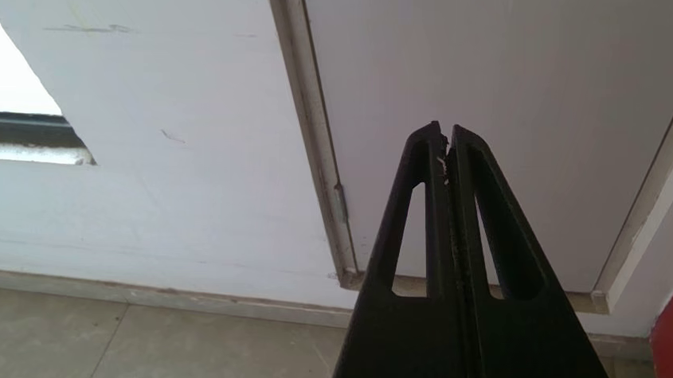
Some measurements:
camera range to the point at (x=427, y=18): 0.625 m
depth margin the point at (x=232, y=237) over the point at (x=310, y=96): 0.280 m
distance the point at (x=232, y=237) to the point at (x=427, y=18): 0.607 m
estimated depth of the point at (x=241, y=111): 0.777 m
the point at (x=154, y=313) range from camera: 1.333 m
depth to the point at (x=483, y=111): 0.716 m
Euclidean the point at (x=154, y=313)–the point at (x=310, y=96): 0.817 m
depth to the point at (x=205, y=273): 1.186 m
